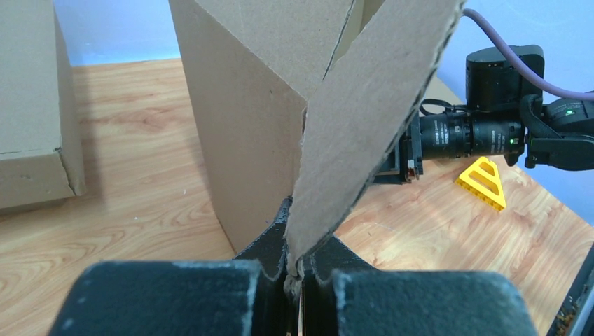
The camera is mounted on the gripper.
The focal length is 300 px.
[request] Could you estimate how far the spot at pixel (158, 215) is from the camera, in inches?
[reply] 14 in
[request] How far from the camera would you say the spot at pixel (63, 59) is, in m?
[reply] 0.34 m
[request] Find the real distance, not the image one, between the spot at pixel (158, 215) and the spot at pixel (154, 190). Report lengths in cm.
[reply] 4 cm
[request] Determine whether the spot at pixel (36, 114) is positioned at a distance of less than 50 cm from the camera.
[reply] Yep
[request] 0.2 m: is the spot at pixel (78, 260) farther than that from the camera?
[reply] Yep
